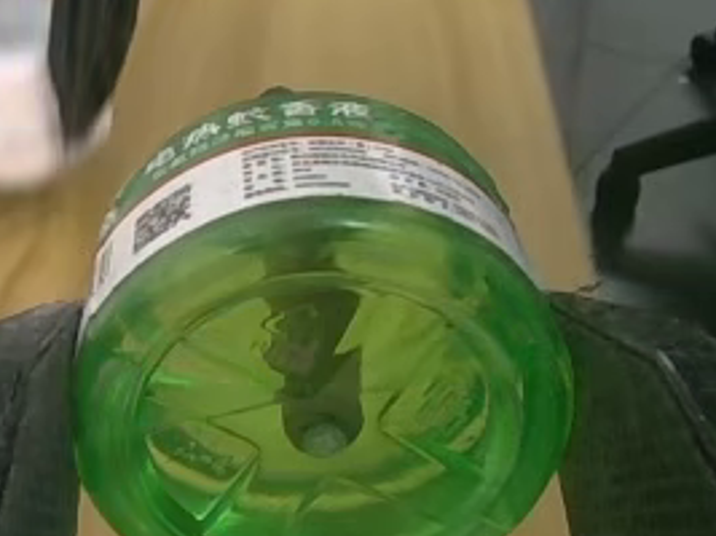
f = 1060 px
camera range to pixel (272, 6):
0.429m
shallower of pixel (695, 499) and pixel (89, 475):
Pixel (695, 499)
measured depth of pixel (290, 368):
0.088m
pixel (288, 196) z-depth:
0.084m
camera-to-pixel (261, 239) distance:
0.082m
pixel (178, 167) observed depth:
0.094m
3D dist pixel (178, 167) to pixel (290, 368):
0.021m
